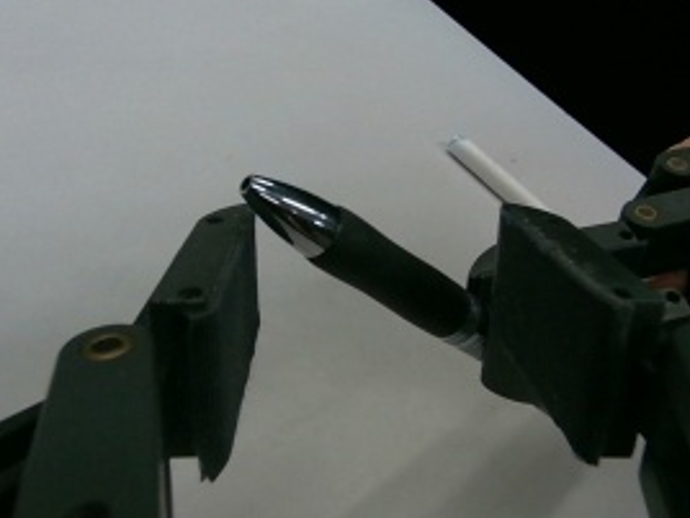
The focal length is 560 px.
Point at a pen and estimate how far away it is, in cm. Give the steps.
Pixel: (366, 261)
Endpoints: (338, 278), (372, 226)
Apparent size = √((372 − 338)² + (278 − 226)²) = 62 px
Physical size ≈ 1.1 cm
Depth = focal length × physical size ÷ apparent size = 560 × 1.1 ÷ 62 = 9.9 cm
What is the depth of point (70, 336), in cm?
15.6
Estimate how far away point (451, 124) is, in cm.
37.0
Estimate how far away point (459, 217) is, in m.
0.29
